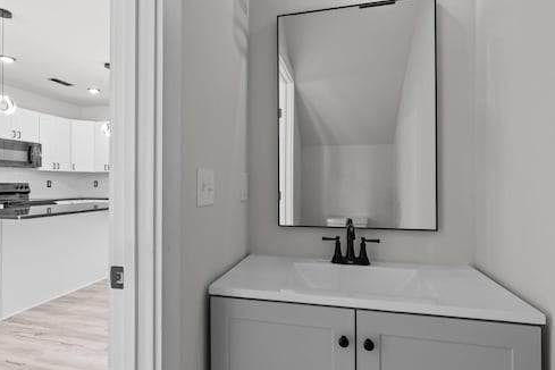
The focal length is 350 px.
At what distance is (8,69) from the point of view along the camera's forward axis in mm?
4552

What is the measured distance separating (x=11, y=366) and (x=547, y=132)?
2927 millimetres

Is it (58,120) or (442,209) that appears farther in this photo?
(58,120)

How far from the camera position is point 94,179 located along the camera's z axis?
671cm

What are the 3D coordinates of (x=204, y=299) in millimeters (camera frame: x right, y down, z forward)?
(-240, 374, 1150)

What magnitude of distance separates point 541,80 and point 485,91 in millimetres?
407

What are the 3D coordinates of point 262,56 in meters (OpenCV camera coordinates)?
(-0.07, -0.62, 1.70)

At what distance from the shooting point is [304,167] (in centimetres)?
166

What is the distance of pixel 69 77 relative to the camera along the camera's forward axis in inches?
193

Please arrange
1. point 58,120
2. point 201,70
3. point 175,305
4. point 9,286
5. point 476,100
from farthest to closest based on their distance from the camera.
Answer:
point 58,120 > point 9,286 > point 476,100 > point 201,70 > point 175,305

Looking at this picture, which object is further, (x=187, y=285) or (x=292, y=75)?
(x=292, y=75)

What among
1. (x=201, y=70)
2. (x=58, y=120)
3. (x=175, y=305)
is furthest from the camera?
(x=58, y=120)

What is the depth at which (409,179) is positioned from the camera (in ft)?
5.09

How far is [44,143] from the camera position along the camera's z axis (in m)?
5.45

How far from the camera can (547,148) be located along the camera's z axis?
0.99 metres

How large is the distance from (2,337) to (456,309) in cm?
306

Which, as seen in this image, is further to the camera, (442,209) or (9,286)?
(9,286)

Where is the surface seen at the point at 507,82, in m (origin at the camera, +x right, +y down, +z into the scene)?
(0.78, -0.35, 1.22)

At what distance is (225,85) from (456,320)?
1096 mm

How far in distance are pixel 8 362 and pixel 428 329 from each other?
99.0 inches

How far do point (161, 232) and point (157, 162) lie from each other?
0.18 meters

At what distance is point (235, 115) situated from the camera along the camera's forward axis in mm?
1472

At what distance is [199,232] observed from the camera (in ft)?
3.63
